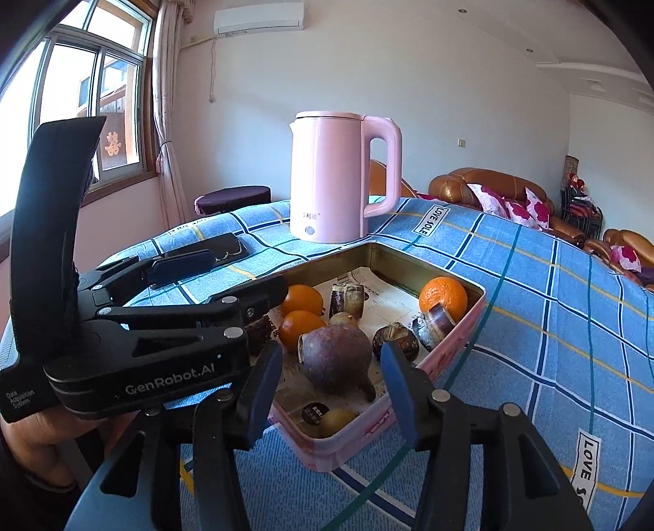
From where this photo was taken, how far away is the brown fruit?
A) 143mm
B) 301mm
A) 143mm
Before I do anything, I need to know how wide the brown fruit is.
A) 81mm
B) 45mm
B) 45mm
